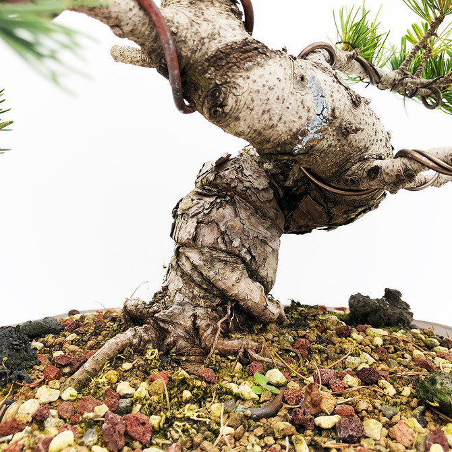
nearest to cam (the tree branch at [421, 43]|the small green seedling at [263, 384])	the small green seedling
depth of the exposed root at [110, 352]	10 inches
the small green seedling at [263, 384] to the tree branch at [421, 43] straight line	6 inches
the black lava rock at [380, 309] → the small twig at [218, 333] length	4 inches
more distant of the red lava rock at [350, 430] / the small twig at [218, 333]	the small twig
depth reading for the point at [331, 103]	9 inches
